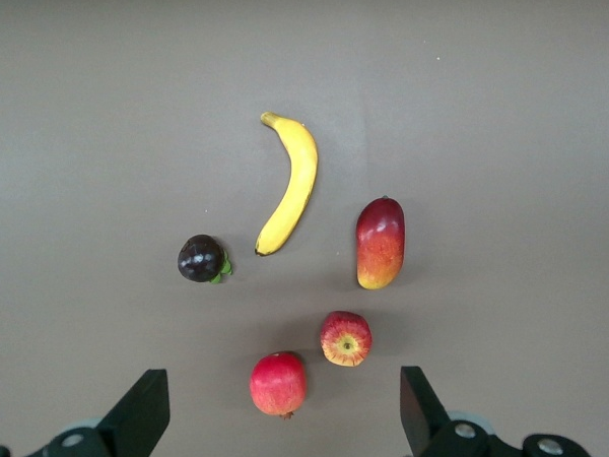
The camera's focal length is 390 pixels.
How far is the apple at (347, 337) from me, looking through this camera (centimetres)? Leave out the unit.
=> 49.9
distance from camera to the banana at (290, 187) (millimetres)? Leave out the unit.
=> 509
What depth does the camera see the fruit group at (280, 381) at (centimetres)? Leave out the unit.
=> 50.5
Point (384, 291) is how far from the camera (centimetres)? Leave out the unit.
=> 55.1
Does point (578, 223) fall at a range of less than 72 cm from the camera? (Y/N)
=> Y
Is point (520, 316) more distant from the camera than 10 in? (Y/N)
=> Y
